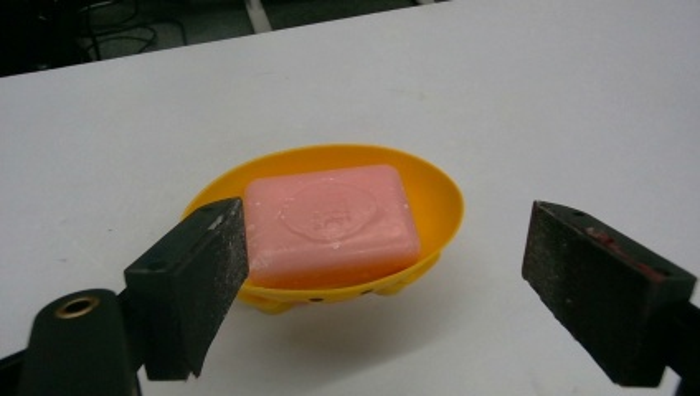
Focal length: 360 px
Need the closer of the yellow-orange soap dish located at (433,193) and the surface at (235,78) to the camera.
yellow-orange soap dish located at (433,193)
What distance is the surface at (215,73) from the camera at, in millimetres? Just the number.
290
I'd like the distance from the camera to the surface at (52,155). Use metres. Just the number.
0.238
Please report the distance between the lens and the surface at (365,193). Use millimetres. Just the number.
167
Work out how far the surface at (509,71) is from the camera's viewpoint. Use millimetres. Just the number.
313
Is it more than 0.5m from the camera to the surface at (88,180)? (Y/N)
N.
